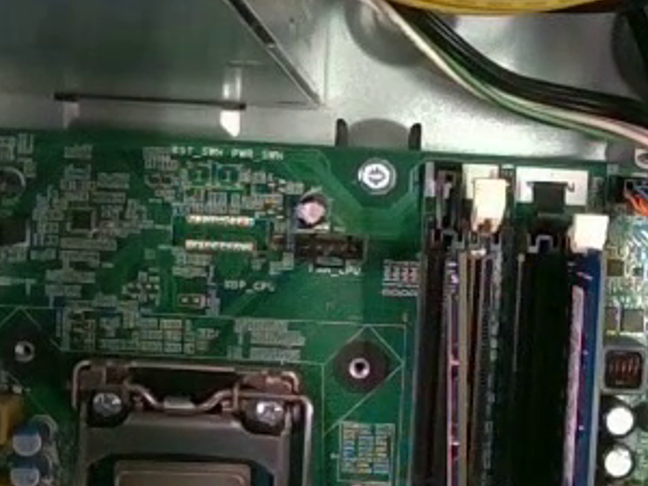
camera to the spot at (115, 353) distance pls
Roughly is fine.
20 centimetres

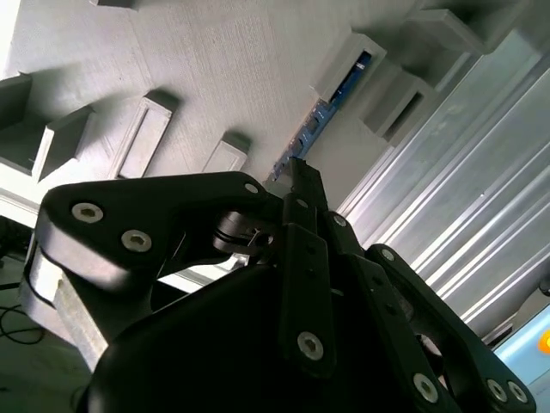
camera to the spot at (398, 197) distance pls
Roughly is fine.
23 centimetres

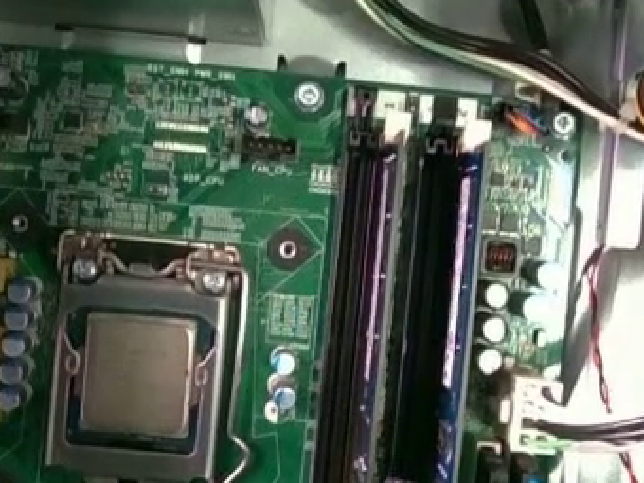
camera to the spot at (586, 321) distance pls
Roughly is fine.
23 centimetres

